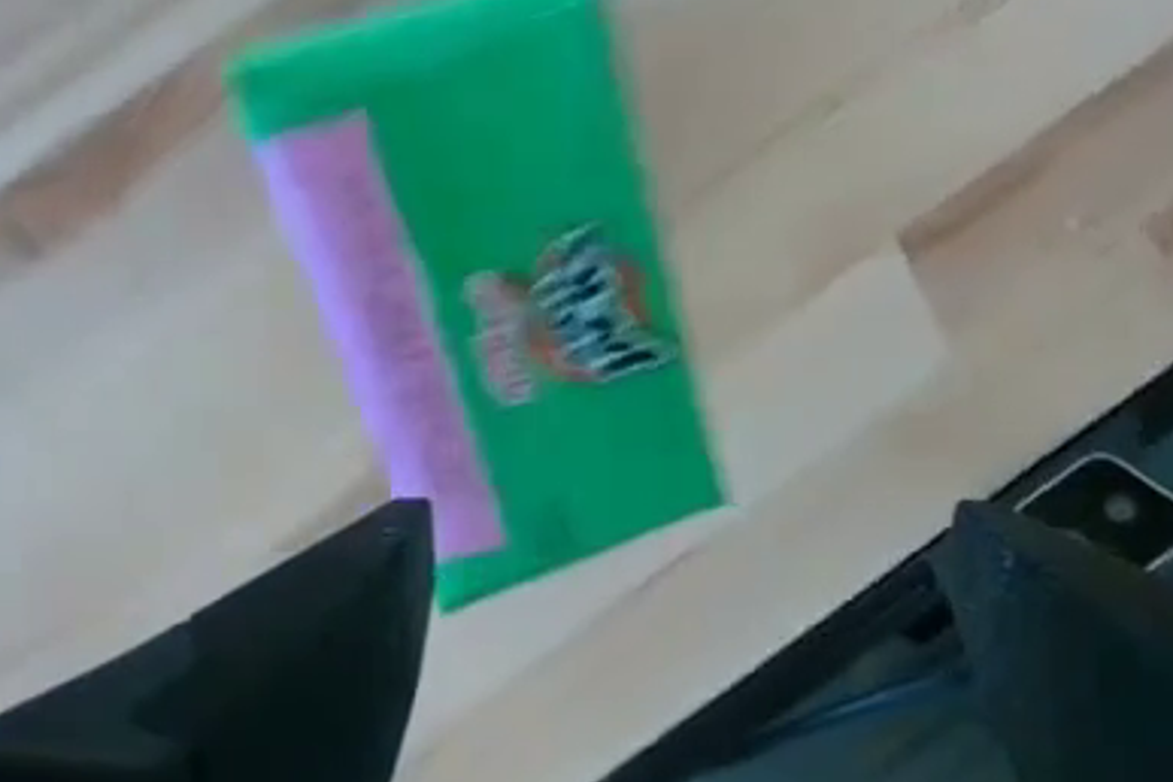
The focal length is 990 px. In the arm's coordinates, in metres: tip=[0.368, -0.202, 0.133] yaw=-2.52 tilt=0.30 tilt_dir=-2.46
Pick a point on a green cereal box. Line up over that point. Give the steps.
Green cereal box: pixel (474, 280)
Going straight down, the gripper lands at: (656, 486)
Error right in the picture ≈ -0.022 m
Error up in the picture ≈ 0.028 m
Picture right, in the arm's axes = (cos(yaw), sin(yaw)) = (cos(-2.52), sin(-2.52)) = (-0.813, -0.582)
Picture up, in the arm's axes = (-sin(yaw), cos(yaw)) = (0.582, -0.813)
Move = error right * picture right + error up * picture up = -0.022 * (-0.813, -0.582) + 0.028 * (0.582, -0.813) = (0.034, -0.010) m
New position = tip + move = (0.368, -0.202) + (0.034, -0.010) = (0.402, -0.212) m
Distance to move = sqrt(0.034^2 + (-0.010)^2) = 0.035 m
Already lined up (within 0.02 m)? 0.035 >= 0.02, so no
